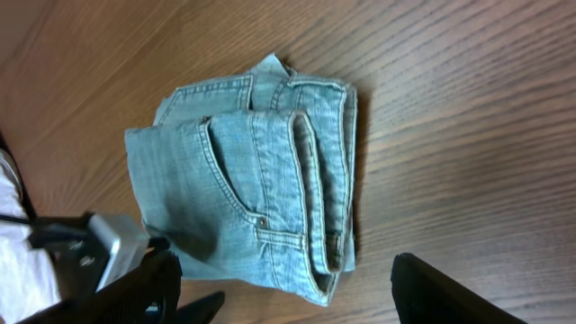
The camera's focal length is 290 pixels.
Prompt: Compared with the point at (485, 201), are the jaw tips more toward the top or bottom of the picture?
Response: bottom

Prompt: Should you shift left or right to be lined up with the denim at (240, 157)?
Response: left

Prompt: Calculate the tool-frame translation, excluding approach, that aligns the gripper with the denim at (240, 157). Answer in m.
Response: 0.040 m left, then 0.032 m down

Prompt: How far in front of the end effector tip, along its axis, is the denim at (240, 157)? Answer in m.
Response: 0.160 m

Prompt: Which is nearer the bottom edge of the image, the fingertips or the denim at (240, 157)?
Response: the fingertips

